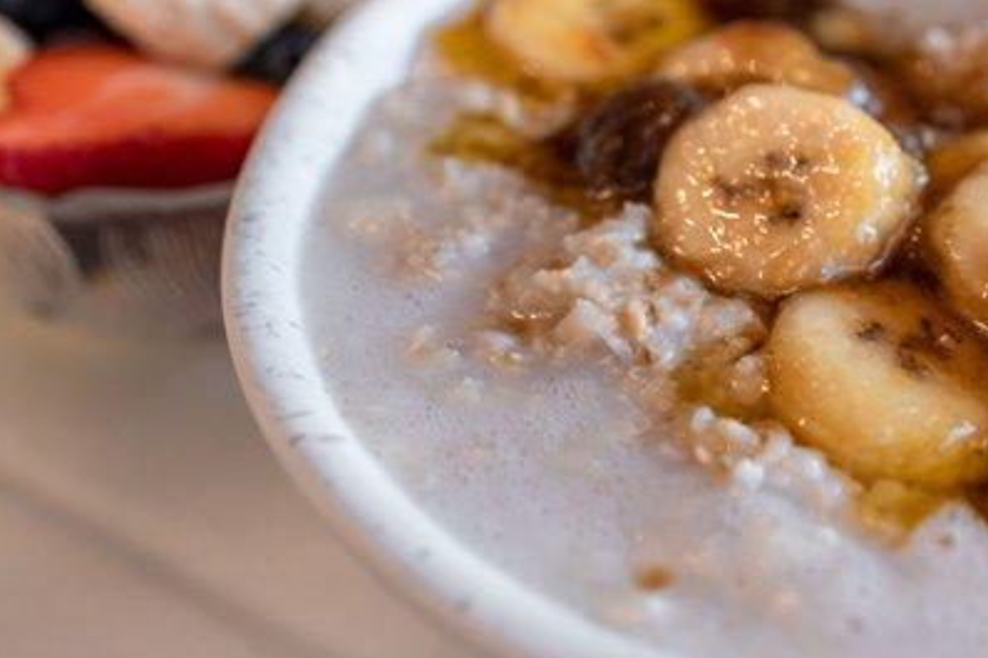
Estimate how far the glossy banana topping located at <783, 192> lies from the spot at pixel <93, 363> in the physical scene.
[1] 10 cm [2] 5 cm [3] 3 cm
[1] 10 cm
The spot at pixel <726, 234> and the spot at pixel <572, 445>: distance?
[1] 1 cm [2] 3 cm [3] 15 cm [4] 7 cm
[2] 3 cm
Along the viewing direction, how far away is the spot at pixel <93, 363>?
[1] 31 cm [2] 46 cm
[1] 31 cm
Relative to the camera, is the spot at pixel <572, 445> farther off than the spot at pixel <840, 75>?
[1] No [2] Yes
[1] No
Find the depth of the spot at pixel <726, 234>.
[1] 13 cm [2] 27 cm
[2] 27 cm
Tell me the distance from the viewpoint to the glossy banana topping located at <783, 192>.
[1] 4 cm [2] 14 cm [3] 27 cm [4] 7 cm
[3] 27 cm
